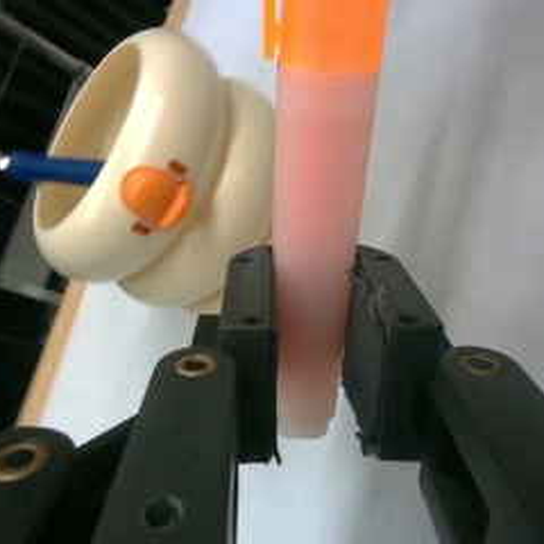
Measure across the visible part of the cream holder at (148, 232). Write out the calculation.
Actual size ≈ 9.5 cm
Opposite edges: (124, 291), (205, 55)
Size in the image = √((205 − 124)² + (291 − 55)²) = 250 px
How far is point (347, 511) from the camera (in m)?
0.165
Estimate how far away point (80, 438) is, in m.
0.317
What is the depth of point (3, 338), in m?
1.531
